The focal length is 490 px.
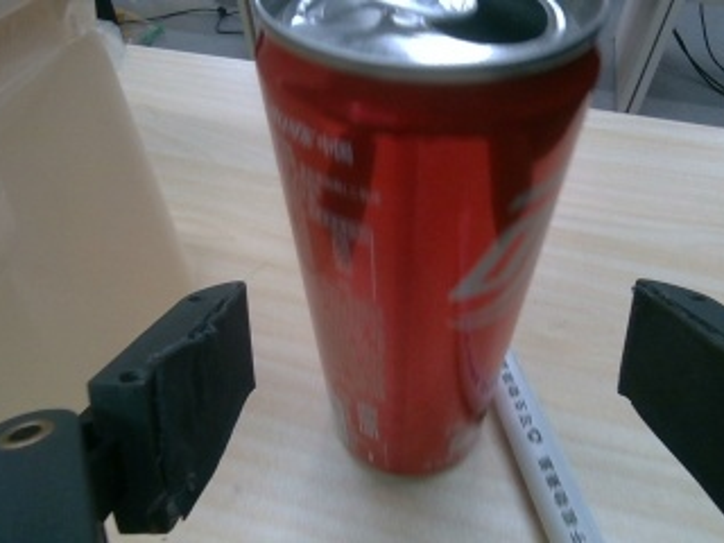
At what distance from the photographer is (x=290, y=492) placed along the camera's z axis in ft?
0.56

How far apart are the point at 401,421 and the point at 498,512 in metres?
0.06

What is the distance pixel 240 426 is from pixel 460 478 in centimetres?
8.2

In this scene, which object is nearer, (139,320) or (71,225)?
(71,225)

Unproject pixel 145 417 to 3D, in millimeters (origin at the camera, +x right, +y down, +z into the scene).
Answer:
(-28, 19, 65)

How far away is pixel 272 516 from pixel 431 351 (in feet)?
0.30

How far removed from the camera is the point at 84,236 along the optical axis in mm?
151

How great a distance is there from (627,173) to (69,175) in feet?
0.88

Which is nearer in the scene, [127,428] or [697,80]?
[127,428]

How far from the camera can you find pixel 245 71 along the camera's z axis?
36.1 cm

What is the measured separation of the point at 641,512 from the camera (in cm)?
15.9

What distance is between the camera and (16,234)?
127 mm

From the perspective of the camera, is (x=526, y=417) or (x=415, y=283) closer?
(x=415, y=283)

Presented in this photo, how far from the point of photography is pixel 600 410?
0.598ft

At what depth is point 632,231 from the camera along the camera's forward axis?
0.24m

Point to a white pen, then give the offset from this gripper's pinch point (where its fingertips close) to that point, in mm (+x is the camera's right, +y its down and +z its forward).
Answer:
(539, 449), offset (45, 54, 51)

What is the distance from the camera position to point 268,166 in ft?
0.94

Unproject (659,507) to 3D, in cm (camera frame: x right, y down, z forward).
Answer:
(10.1, 8.0, 15.9)
